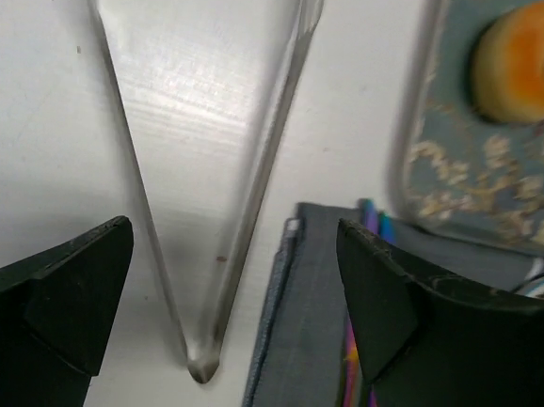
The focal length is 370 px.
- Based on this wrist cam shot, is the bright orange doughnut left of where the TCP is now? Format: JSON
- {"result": false}
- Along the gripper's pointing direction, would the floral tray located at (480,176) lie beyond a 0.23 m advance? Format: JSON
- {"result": false}
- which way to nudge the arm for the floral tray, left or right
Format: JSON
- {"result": "right"}
